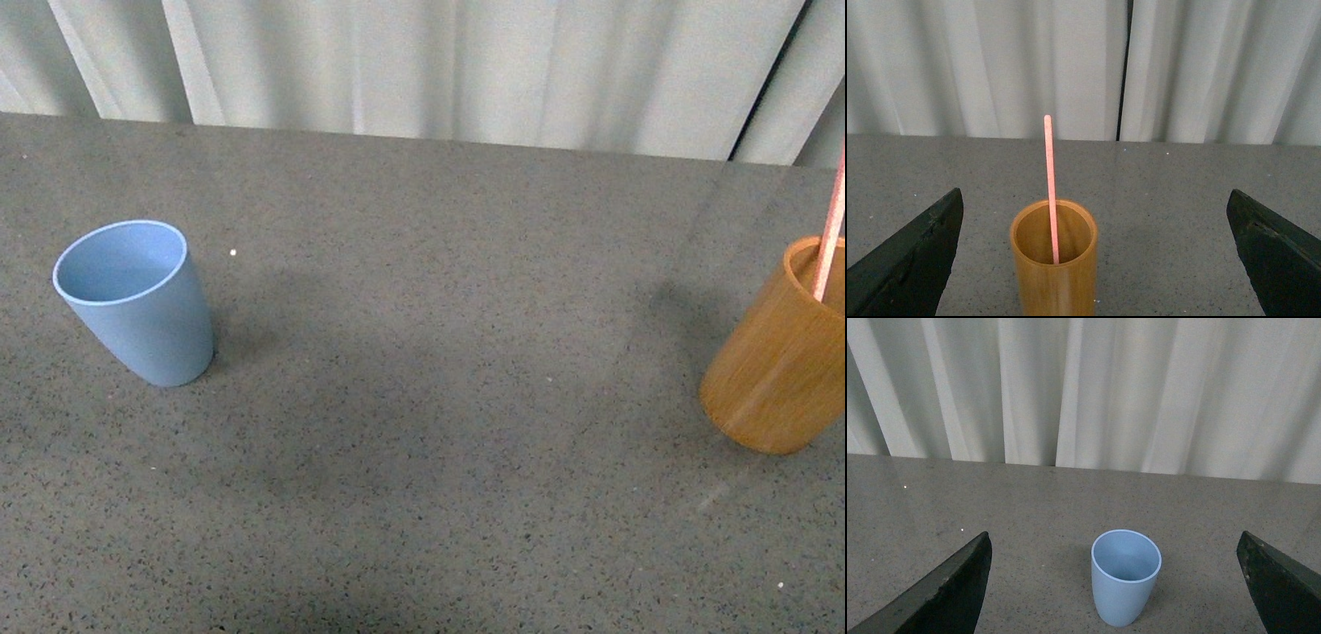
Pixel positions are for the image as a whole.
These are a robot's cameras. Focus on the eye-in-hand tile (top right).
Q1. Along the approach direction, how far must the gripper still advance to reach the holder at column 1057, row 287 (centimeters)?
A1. 8.7

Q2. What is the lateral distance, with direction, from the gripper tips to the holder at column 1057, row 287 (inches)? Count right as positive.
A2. -0.5

